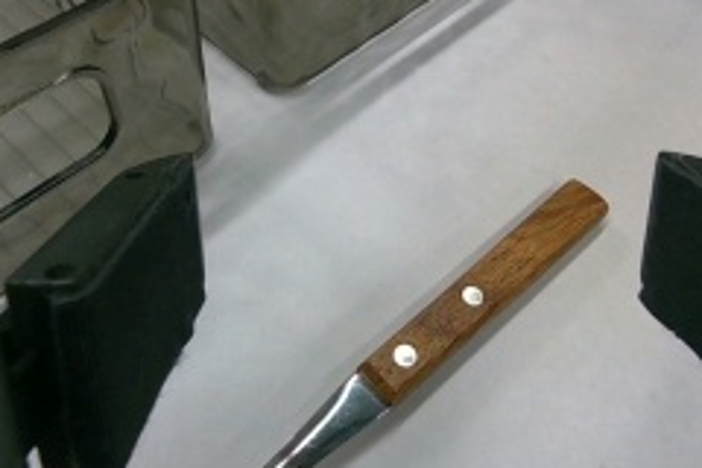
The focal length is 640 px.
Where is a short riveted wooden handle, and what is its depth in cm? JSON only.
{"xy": [513, 264], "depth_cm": 18.4}
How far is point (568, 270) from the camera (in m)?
0.197
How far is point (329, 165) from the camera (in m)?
0.214
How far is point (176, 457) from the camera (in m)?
0.153
